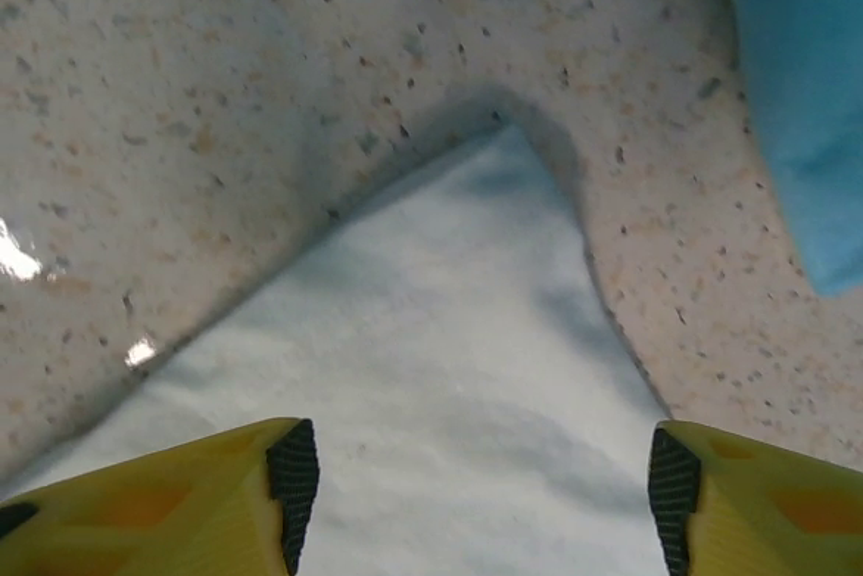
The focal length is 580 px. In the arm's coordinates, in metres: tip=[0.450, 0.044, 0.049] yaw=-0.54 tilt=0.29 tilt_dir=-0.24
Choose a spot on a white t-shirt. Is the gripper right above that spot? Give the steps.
White t-shirt: at (457, 373)
Where the gripper would land: (435, 335)
Error right in the picture ≈ 0.005 m
Error up in the picture ≈ -0.010 m
Picture right, in the arm's axes = (cos(yaw), sin(yaw)) = (cos(-0.54), sin(-0.54)) = (0.858, -0.514)
Picture up, in the arm's axes = (-sin(yaw), cos(yaw)) = (0.514, 0.858)
Move = error right * picture right + error up * picture up = 0.005 * (0.858, -0.514) + (-0.010) * (0.514, 0.858) = (-0.001, -0.011) m
New position = tip + move = (0.450, 0.044) + (-0.001, -0.011) = (0.449, 0.033) m
Length of the move = sqrt((-0.001)^2 + (-0.011)^2) = 0.011 m
Lined up (within 0.02 m)? 0.011 < 0.02, so yes
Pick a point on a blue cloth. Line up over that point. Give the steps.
Blue cloth: at (840, 62)
Where the gripper would land: (435, 335)
Error right in the picture ≈ 0.075 m
Error up in the picture ≈ 0.056 m
Picture right, in the arm's axes = (cos(yaw), sin(yaw)) = (cos(-0.54), sin(-0.54)) = (0.858, -0.514)
Picture up, in the arm's axes = (-sin(yaw), cos(yaw)) = (0.514, 0.858)
Move = error right * picture right + error up * picture up = 0.075 * (0.858, -0.514) + 0.056 * (0.514, 0.858) = (0.093, 0.009) m
New position = tip + move = (0.450, 0.044) + (0.093, 0.009) = (0.543, 0.053) m
Length of the move = sqrt(0.093^2 + 0.009^2) = 0.093 m
Lined up to begin with (within 0.02 m)? 0.093 >= 0.02, so no
